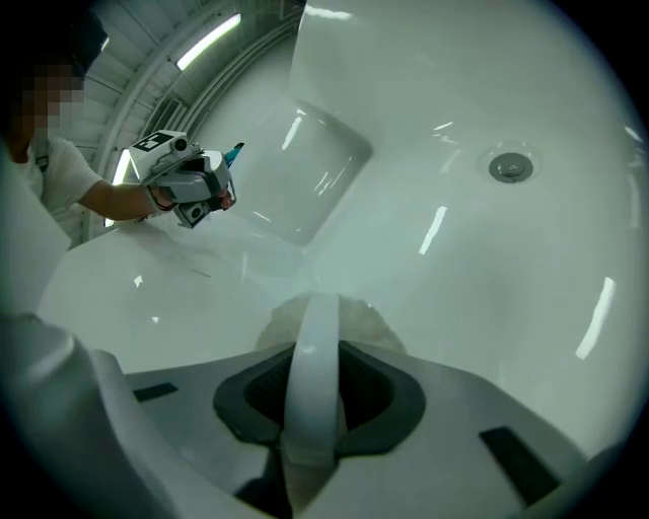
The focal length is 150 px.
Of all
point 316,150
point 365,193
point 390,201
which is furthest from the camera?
point 316,150

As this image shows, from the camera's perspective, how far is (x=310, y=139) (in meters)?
0.523

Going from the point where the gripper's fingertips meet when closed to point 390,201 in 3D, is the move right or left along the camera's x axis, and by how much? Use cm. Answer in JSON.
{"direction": "right", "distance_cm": 14.3}

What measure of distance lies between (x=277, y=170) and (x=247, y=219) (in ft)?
0.779

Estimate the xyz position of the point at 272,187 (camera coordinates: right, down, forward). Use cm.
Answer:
(-21.7, -32.4, 57.5)

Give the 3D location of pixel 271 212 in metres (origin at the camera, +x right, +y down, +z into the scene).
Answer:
(-0.218, -0.215, 0.586)

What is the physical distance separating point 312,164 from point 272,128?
26.8 centimetres

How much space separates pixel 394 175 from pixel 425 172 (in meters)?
0.085

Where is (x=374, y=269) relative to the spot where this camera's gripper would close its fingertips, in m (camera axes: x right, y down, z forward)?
(0.094, -0.046, 0.154)

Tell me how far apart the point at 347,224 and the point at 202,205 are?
322mm

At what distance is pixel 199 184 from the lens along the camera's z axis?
0.424ft

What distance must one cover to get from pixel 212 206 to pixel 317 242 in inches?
12.93

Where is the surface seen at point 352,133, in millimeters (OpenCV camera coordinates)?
(102, -495, 466)

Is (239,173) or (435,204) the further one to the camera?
(239,173)

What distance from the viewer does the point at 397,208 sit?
268mm

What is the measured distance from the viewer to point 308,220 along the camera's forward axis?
563 mm

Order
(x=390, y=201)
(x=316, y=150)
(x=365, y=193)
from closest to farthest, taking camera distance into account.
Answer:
1. (x=390, y=201)
2. (x=365, y=193)
3. (x=316, y=150)

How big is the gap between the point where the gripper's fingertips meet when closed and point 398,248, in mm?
198

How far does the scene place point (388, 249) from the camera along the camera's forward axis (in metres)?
0.250

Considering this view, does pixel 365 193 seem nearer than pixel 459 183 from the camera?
No

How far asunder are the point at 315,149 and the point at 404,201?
1.573 ft

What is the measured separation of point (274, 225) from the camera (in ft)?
1.915

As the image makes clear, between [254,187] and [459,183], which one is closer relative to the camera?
[459,183]

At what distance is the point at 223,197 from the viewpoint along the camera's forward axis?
183mm

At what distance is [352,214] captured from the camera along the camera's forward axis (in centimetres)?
39.4

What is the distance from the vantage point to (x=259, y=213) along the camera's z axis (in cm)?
58.9
